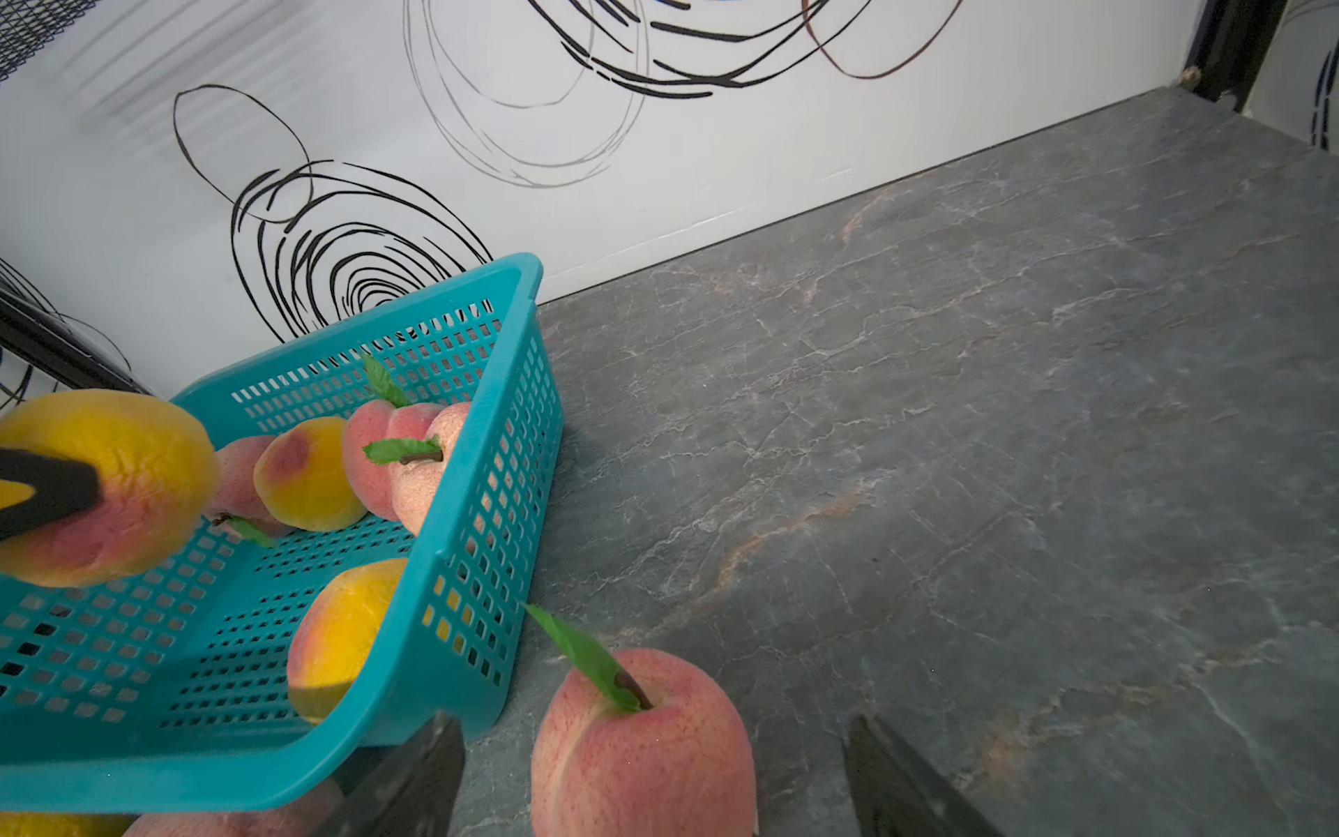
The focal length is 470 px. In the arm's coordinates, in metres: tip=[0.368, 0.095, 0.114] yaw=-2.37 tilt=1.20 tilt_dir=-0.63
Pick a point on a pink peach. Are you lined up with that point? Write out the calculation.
Pink peach: pixel (642, 747)
Where the gripper would land if it went straight down: (751, 740)
Error right in the image ≈ -0.025 m
Error up in the image ≈ -0.004 m
Image right, in the arm's axes = (cos(yaw), sin(yaw)) = (cos(-2.37), sin(-2.37)) = (-0.717, -0.697)
Image up, in the arm's axes = (-sin(yaw), cos(yaw)) = (0.697, -0.717)
Move = error right · image right + error up · image up = -0.025 · (-0.717, -0.697) + (-0.004) · (0.697, -0.717) = (0.015, 0.020) m
Target = tip + move = (0.368, 0.095) + (0.015, 0.020) = (0.383, 0.115) m
Distance to move = √(0.015² + 0.020²) = 0.025 m
Lined up (within 0.02 m)? 0.025 ≥ 0.02, so no
